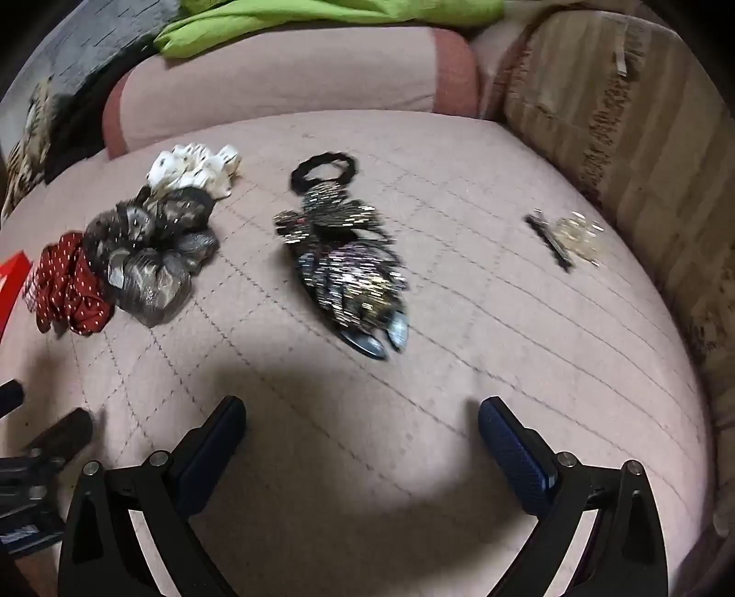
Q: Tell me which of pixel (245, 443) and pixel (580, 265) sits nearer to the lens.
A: pixel (245, 443)
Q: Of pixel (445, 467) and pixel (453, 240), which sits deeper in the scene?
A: pixel (453, 240)
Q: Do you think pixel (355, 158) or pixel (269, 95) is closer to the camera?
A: pixel (355, 158)
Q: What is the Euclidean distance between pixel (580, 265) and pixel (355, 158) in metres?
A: 0.220
